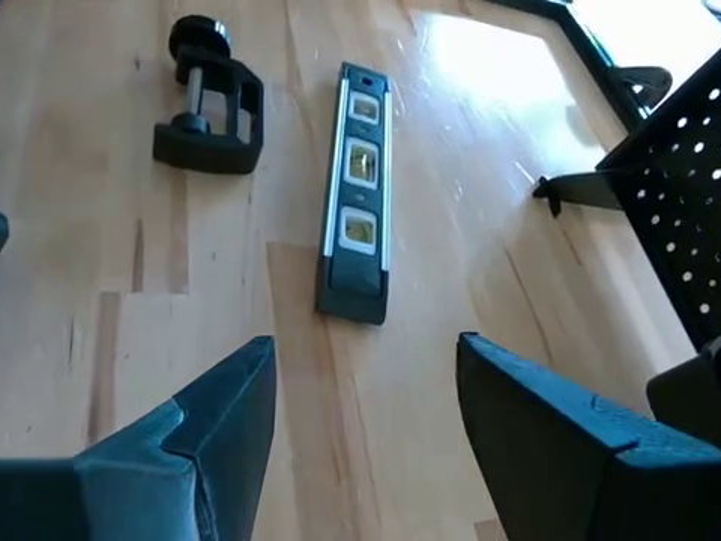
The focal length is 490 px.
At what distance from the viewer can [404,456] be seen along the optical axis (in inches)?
9.63

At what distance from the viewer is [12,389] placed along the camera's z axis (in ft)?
0.627

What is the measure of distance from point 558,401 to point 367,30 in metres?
0.441

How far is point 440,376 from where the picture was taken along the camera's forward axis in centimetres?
27.8

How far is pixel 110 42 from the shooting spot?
0.317 meters

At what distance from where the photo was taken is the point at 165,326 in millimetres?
231

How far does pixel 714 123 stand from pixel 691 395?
0.211 m

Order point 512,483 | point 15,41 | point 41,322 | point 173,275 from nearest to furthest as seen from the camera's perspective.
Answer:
point 512,483
point 41,322
point 173,275
point 15,41

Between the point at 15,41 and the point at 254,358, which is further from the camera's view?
the point at 15,41

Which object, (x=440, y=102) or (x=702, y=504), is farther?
(x=440, y=102)

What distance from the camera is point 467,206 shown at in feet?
1.199

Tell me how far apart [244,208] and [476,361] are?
221 mm

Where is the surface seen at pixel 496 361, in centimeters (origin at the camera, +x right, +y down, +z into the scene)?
(2.4, 1.6, 8.9)

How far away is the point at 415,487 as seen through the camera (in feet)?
0.781

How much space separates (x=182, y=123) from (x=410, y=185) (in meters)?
0.163

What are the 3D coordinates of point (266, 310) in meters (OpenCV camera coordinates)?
(-0.051, 0.021, 0.257)

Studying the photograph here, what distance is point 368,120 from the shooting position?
352 mm
